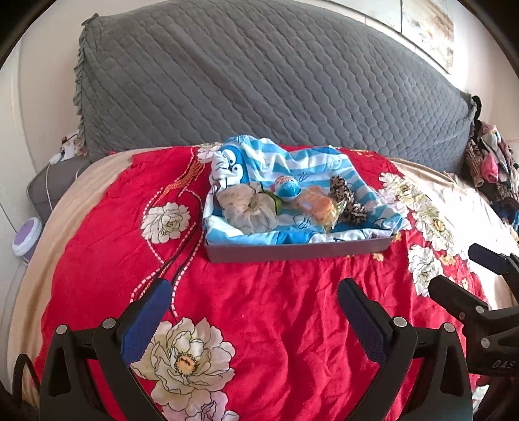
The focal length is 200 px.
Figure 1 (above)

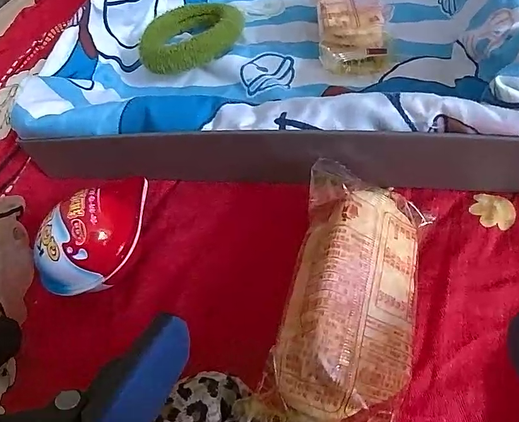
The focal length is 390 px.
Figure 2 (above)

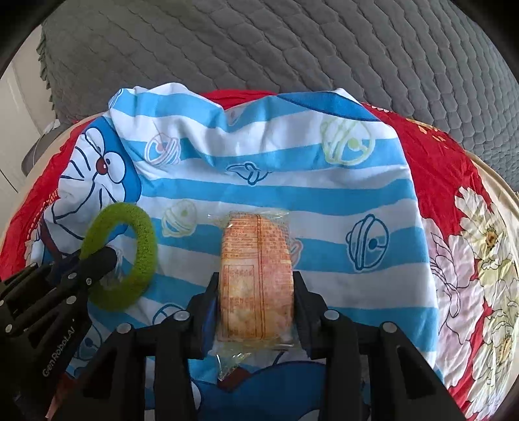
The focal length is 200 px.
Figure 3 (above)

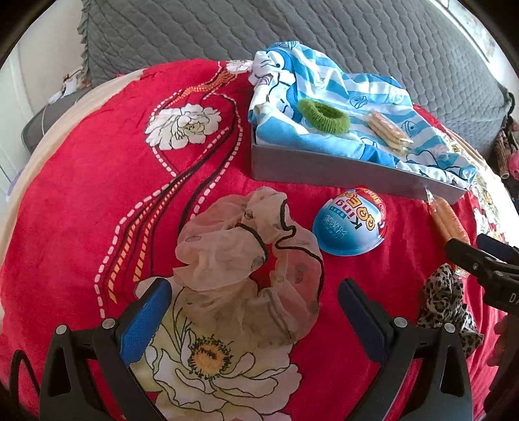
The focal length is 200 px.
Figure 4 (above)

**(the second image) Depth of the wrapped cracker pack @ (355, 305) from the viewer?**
Around 112 millimeters.

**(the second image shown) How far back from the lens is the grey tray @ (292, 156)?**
Around 166 millimeters.

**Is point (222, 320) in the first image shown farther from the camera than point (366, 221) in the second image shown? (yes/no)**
Yes.

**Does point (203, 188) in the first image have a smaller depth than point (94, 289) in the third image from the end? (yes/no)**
No.

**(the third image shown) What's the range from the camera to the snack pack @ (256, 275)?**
Around 97 millimeters.

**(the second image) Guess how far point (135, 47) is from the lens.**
Around 276 millimeters.

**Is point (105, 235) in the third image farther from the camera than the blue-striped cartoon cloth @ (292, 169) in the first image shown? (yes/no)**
No.

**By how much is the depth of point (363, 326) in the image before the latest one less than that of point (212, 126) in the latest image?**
133 millimeters.

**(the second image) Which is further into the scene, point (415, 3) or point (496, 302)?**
Point (415, 3).

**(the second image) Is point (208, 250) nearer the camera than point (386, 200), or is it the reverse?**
Point (386, 200).

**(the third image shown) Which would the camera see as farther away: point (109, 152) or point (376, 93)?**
Point (376, 93).

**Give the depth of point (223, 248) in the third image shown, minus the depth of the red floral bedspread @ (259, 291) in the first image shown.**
-146 millimeters.

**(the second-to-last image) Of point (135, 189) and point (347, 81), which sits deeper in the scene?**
Point (347, 81).

